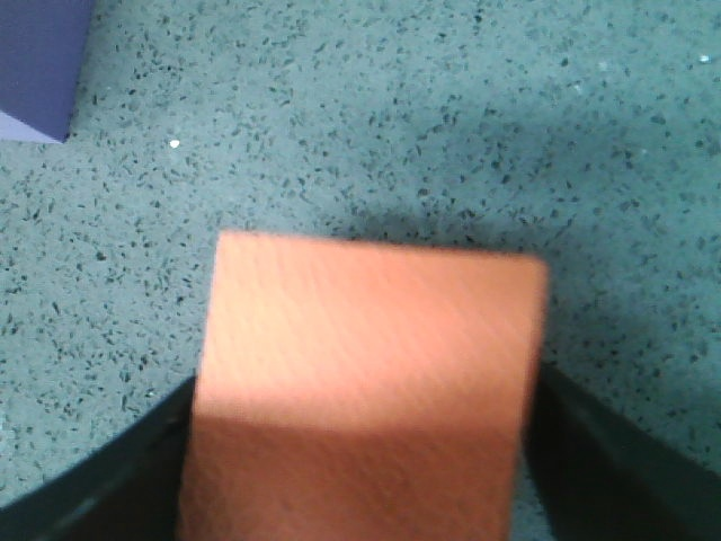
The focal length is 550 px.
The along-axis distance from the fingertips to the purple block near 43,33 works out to 8.3 cm.
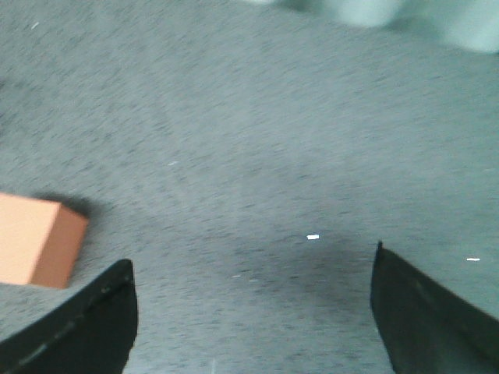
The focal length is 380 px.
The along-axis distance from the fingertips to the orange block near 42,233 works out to 14.9 cm.
